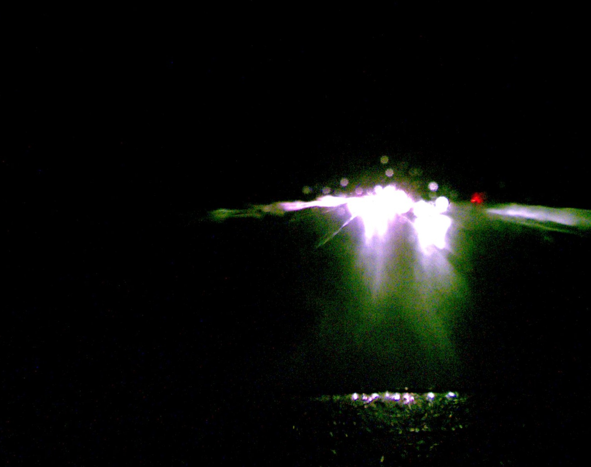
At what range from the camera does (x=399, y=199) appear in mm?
72658

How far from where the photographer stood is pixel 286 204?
3807 centimetres

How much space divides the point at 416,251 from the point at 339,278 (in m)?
3.77

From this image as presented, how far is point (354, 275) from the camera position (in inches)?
312

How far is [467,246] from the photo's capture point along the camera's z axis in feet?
36.2

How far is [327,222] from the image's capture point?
80.5 ft

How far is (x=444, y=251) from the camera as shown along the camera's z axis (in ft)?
33.6

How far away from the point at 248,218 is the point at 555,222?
66.4ft

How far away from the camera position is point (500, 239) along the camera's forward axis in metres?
11.9

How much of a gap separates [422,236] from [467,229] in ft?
11.2

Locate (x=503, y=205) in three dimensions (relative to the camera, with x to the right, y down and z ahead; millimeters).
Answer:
(11720, -1489, 19729)

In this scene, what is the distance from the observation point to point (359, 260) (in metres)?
9.70

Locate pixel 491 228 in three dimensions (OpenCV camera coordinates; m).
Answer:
(8.67, -0.15, 15.69)

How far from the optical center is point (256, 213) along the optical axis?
29.6m

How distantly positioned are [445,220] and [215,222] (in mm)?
13282

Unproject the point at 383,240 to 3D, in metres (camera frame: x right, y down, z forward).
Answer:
(3.16, 0.28, 13.50)
